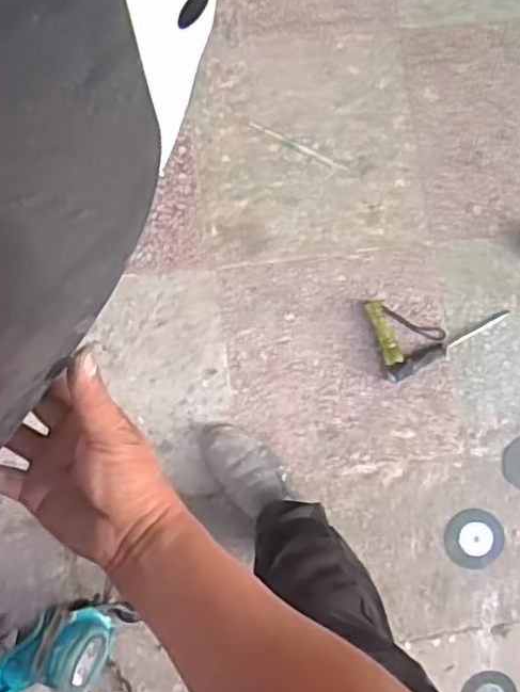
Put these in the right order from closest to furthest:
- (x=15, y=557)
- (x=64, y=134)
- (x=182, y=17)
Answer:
(x=64, y=134), (x=182, y=17), (x=15, y=557)

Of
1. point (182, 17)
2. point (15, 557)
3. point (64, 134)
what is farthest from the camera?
point (15, 557)

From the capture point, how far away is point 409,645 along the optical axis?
1183 mm

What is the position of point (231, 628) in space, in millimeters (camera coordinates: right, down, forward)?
(-17, 170, 416)

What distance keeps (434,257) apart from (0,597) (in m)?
0.96

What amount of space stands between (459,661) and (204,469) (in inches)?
22.47

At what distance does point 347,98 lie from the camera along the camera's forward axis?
130.2 cm

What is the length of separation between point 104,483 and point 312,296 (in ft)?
2.69

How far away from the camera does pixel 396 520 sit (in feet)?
3.98

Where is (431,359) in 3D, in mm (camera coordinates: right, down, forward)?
(305, 25, 1231)

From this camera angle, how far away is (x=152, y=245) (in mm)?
1223

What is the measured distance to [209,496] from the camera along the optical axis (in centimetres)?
120.6

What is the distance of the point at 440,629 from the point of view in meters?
1.21

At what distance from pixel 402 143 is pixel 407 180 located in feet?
0.23

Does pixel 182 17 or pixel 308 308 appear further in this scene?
pixel 308 308

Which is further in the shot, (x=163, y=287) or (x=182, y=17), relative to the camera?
(x=163, y=287)

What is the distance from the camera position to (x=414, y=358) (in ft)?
4.04

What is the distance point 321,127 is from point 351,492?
65.9 cm

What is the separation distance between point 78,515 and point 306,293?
806 mm

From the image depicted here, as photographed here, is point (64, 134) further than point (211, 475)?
No

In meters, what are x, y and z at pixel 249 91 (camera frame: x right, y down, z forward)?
(-0.018, -0.454, 1.276)

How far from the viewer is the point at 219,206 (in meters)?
1.26

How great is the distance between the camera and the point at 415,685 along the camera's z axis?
24.02 inches
